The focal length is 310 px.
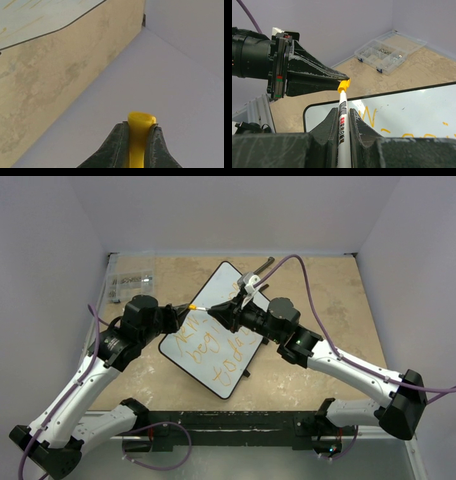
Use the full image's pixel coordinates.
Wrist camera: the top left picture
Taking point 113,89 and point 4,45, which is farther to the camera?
point 113,89

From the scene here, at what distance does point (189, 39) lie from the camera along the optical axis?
93.0 cm

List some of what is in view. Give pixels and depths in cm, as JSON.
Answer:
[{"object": "yellow cap", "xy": [137, 153], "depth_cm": 13.4}]

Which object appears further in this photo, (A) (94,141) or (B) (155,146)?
(A) (94,141)

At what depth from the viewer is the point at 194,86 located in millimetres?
958

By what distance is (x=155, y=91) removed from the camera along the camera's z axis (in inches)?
37.38

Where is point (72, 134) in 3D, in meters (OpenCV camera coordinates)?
(-0.107, 0.141, 0.893)

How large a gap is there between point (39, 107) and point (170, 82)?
1.355 feet

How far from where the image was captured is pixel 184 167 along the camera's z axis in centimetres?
85.1

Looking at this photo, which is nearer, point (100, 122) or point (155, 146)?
point (155, 146)

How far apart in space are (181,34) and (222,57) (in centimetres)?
14.5

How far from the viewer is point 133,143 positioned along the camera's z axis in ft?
0.438

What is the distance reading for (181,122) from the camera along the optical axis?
90.6 centimetres

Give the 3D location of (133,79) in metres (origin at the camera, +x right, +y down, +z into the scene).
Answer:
(0.070, -0.014, 0.965)

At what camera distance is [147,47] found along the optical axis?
1.015 metres

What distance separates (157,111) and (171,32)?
0.257m

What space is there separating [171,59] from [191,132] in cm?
24.9

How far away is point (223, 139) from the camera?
883 mm
